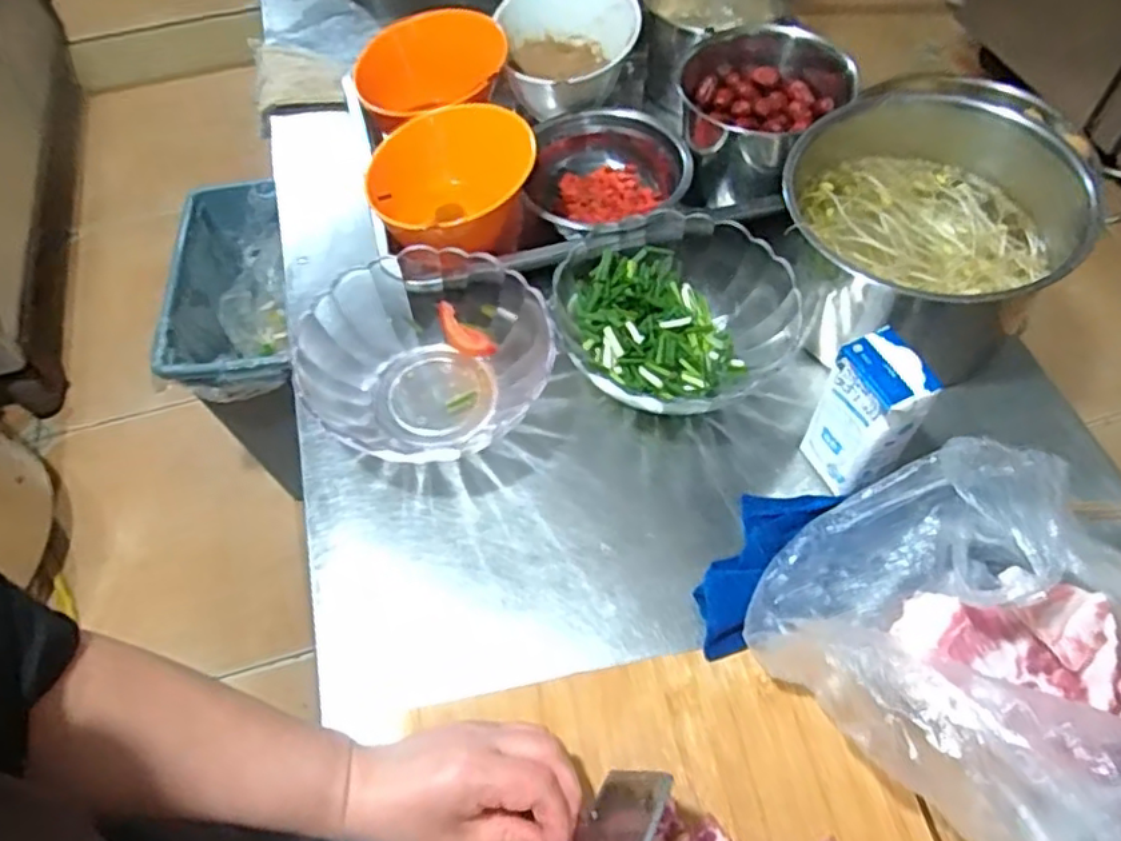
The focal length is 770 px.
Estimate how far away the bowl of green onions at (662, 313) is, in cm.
62.0
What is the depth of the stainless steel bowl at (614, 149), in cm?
70.5
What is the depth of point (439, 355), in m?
0.573
